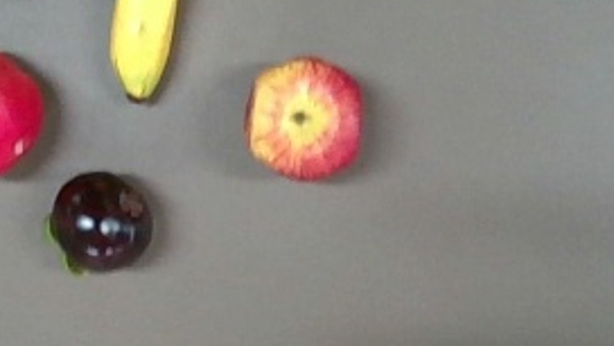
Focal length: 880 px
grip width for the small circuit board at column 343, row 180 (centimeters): No small circuit board in this image.
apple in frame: Yes.
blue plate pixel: Not in frame.
